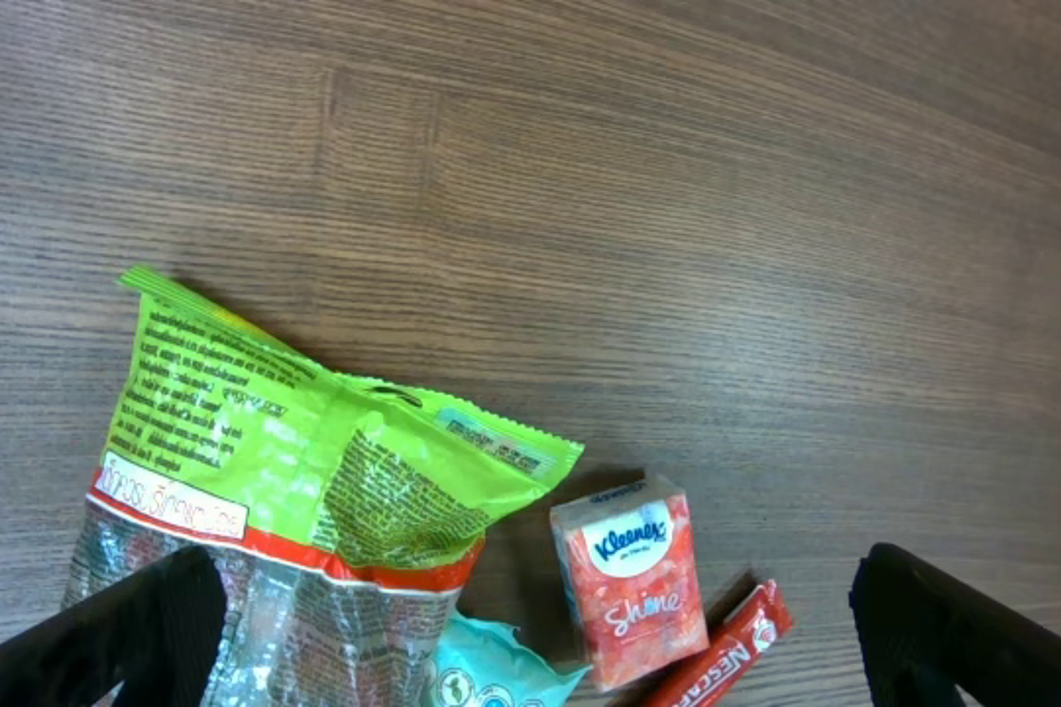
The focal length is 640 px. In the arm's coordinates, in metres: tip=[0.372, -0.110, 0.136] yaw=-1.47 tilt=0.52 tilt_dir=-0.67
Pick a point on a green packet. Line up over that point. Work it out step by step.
Green packet: pixel (336, 472)
Spot straight below the gripper: (407, 433)
Offset right in the image ≈ -0.021 m
Offset up in the image ≈ -0.009 m
Image right, in the arm's axes = (cos(yaw), sin(yaw)) = (cos(-1.47), sin(-1.47)) = (0.101, -0.995)
Image up, in the arm's axes = (-sin(yaw), cos(yaw)) = (0.995, 0.101)
Move = offset right × image right + offset up × image up = -0.021 × (0.101, -0.995) + (-0.009) × (0.995, 0.101) = (-0.011, 0.020) m
Goal = tip + move = (0.372, -0.110) + (-0.011, 0.020) = (0.361, -0.090) m
Length of the move = √((-0.011)² + 0.020²) = 0.023 m
Already lined up (within 0.02 m)? 0.023 ≥ 0.02, so no
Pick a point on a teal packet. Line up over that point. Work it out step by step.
Teal packet: pixel (490, 674)
Spot straight below the gripper: (407, 433)
Offset right in the image ≈ 0.032 m
Offset up in the image ≈ -0.095 m
Image right, in the arm's axes = (cos(yaw), sin(yaw)) = (cos(-1.47), sin(-1.47)) = (0.101, -0.995)
Image up, in the arm's axes = (-sin(yaw), cos(yaw)) = (0.995, 0.101)
Move = offset right × image right + offset up × image up = 0.032 × (0.101, -0.995) + (-0.095) × (0.995, 0.101) = (-0.091, -0.041) m
Goal = tip + move = (0.372, -0.110) + (-0.091, -0.041) = (0.281, -0.151) m
Length of the move = √((-0.091)² + (-0.041)²) = 0.100 m
Already lined up (within 0.02 m)? 0.100 ≥ 0.02, so no
